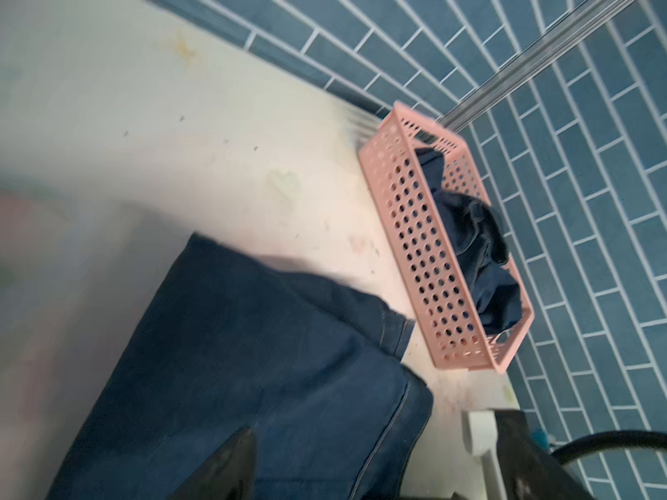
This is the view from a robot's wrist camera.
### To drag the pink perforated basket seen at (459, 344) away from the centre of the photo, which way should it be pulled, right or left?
right

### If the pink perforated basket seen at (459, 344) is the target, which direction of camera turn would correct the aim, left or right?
right

